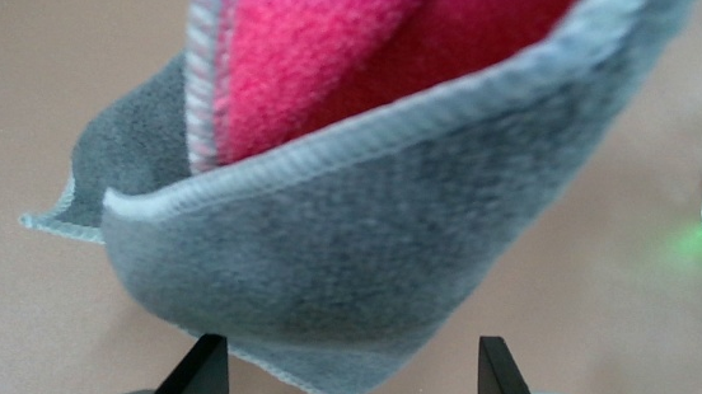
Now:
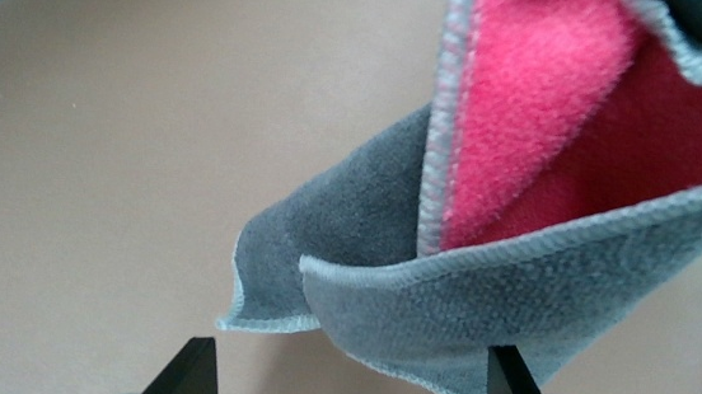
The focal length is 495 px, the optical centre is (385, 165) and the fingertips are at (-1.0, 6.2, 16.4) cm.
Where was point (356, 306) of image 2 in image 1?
[128, 246]
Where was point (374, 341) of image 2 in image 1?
[153, 295]
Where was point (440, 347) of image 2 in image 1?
[226, 313]
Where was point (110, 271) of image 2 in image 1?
out of view
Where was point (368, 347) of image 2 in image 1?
[153, 304]
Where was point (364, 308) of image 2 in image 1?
[133, 248]
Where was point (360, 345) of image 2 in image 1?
[144, 300]
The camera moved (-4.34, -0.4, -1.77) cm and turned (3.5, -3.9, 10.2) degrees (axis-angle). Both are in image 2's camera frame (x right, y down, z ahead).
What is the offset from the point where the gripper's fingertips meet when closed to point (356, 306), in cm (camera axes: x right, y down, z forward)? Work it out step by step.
Match in image 1: (128, 246)
Lens distortion: small
Corrected for the turn = (128, 246) rotated by (-3.5, 3.9, -10.2) degrees = (186, 315)
Disparity in x = 186 − 356 = -170 px
Pixels from centre = 186 − 385 = -199 px
Depth = (focal length × move right − pixels from centre × move ahead) / disparity = (495 × (-4.34) − (-199) × (-1.77)) / (-170) = (-2148.3 − 352.23) / (-170) = -2500.53 / (-170) = 14.7 cm
Right of the camera = (x − centre x) × depth / focal length = (356 − 385) × 14.7 / 495 = -0.9 cm
Down from the camera = (y − centre y) × depth / focal length = (306 − 165) × 14.7 / 495 = 4.2 cm
From the fingertips = (right, down, depth) − fingertips = (-0.9, 4.2, 14.7) − (-1.0, 6.2, 16.4) = (0.1, -2.0, -1.7) cm
Would the fingertips close on that exact spot? no
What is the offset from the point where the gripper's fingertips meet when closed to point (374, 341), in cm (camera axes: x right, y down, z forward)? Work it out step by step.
Match in image 1: (153, 295)
Lens distortion: small
Corrected for the turn = (153, 295) rotated by (-3.5, 3.9, -10.2) degrees = (217, 360)
Disparity in x = 217 − 374 = -157 px
Pixels from centre = 217 − 385 = -168 px
Depth = (focal length × move right − pixels from centre × move ahead) / disparity = (495 × (-4.34) − (-168) × (-1.77)) / (-157) = (-2148.3 − 297.36) / (-157) = -2445.66 / (-157) = 15.6 cm
Right of the camera = (x − centre x) × depth / focal length = (374 − 385) × 15.6 / 495 = -0.3 cm
Down from the camera = (y − centre y) × depth / focal length = (341 − 165) × 15.6 / 495 = 5.5 cm
From the fingertips = (right, down, depth) − fingertips = (-0.3, 5.5, 15.6) − (-1.0, 6.2, 16.4) = (0.7, -0.7, -0.8) cm
Would the fingertips close on that exact spot? yes
